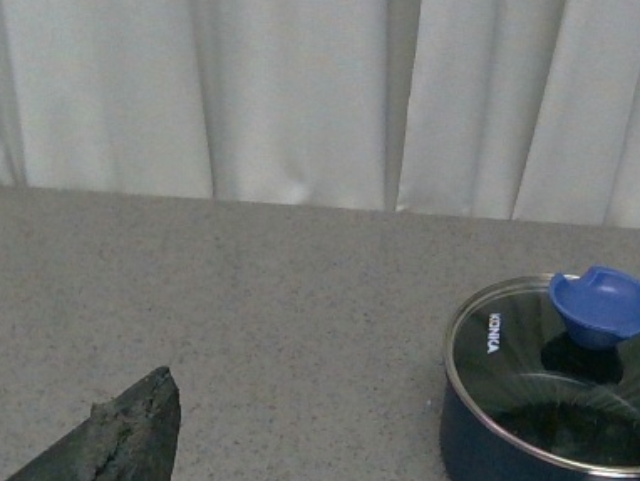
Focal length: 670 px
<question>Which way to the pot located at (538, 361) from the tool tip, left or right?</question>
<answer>Right.</answer>
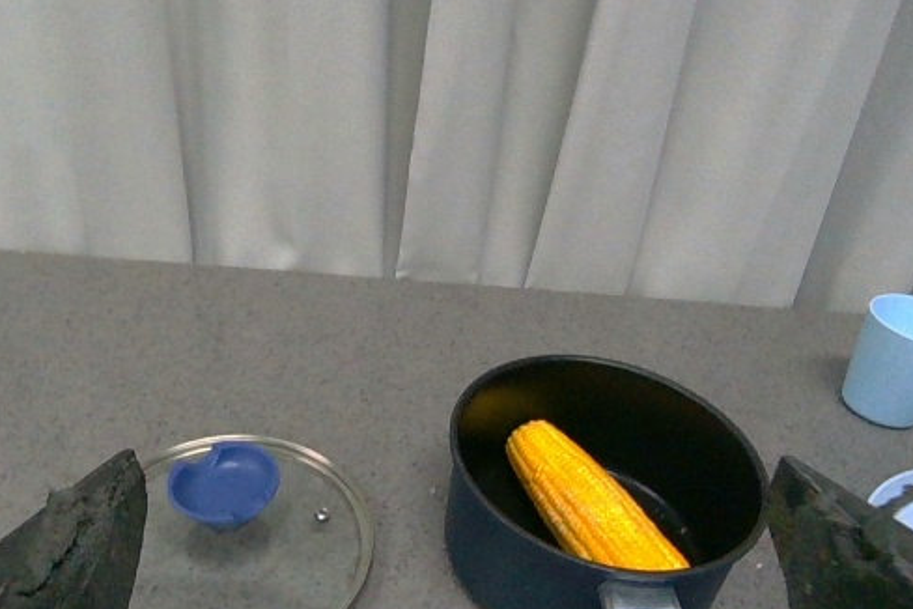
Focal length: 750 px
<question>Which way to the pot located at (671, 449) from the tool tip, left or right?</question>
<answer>Right.</answer>
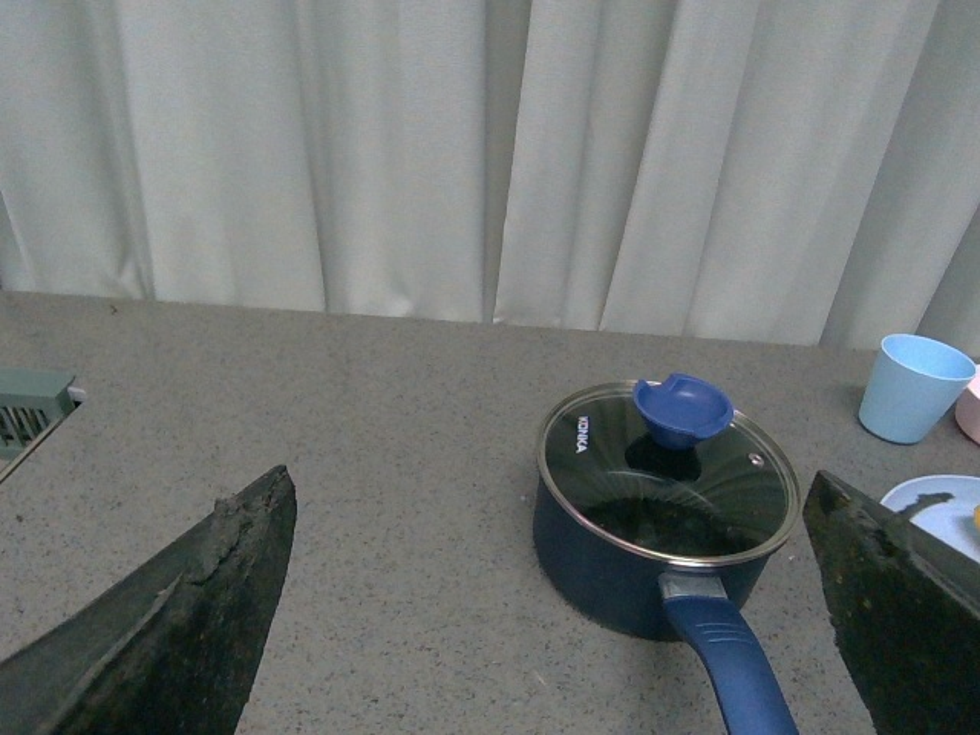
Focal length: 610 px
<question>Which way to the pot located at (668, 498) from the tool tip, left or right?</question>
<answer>Right.</answer>
